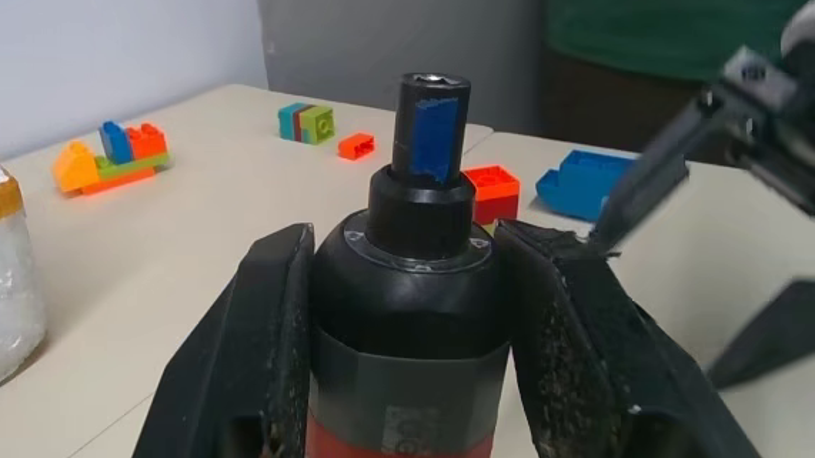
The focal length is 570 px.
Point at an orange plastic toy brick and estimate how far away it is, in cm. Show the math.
Pixel: (356, 144)
Edge pixels: (339, 155), (373, 137)
Size in the image = √((373 - 339)² + (155 - 137)²) = 38 px
Actual size ≈ 3.8 cm
Distance from the camera = focal length × actual size / size in the image = 570 × 3.8 / 38 = 57.0 cm
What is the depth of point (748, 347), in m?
0.16
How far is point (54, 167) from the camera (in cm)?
49.2
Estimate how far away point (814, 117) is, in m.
0.16
